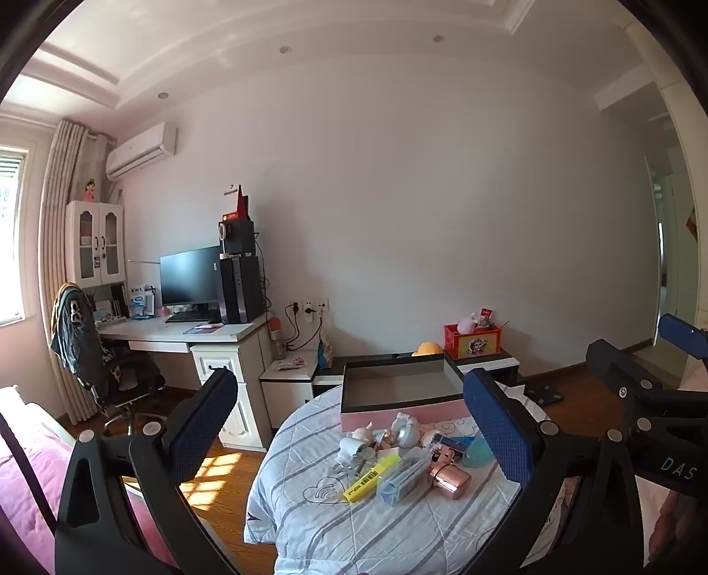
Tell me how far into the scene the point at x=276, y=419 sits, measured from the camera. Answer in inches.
roughly 57.0 in

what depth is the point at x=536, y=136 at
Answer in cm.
roughly 147.0 cm

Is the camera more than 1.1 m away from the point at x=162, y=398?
yes

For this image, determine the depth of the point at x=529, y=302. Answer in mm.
roughly 1624 mm

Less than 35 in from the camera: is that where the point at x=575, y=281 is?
no

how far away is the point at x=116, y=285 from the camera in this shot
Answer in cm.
roughly 179.8 cm

